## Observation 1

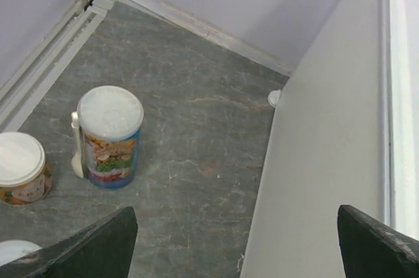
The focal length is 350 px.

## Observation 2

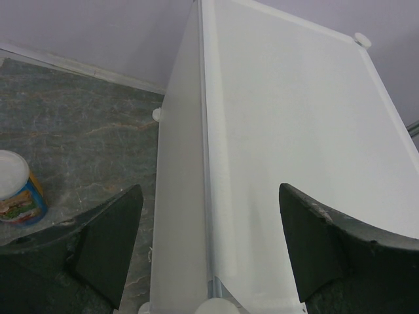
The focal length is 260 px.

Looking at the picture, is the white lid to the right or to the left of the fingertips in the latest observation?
Left
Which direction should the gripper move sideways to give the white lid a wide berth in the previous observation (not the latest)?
Right
